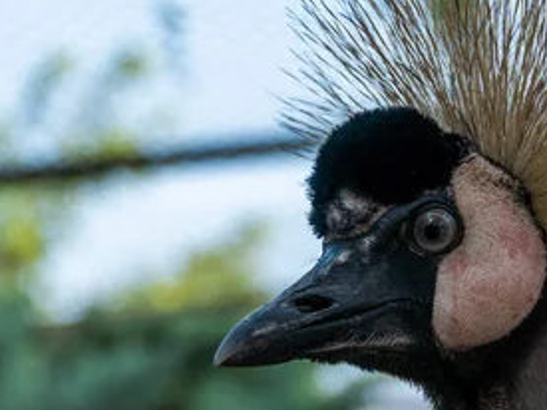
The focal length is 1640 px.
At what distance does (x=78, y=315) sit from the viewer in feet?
21.5

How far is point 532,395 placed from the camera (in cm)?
168

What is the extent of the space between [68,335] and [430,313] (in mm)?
5147

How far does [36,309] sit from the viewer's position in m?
6.71

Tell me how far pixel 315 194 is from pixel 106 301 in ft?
15.7

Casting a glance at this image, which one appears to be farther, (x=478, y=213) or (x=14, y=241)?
(x=14, y=241)

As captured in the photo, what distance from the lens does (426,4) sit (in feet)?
5.97

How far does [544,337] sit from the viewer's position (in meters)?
1.68

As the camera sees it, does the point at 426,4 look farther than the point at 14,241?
No

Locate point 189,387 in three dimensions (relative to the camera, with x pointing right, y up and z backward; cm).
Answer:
(-33, -73, -658)

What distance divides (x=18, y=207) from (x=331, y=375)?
5.29 feet

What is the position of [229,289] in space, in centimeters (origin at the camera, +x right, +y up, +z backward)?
(-17, -34, -658)

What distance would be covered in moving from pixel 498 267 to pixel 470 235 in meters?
0.04

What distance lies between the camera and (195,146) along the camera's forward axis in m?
3.27

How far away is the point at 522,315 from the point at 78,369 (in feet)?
16.3

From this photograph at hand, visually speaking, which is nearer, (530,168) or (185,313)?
(530,168)

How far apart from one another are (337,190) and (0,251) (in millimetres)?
5641

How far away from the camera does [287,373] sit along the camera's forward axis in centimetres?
653

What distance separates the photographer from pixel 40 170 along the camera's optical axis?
11.1 ft

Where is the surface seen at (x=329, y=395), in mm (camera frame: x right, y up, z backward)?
(215, -736, -6361)

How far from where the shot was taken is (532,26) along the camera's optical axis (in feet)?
5.80
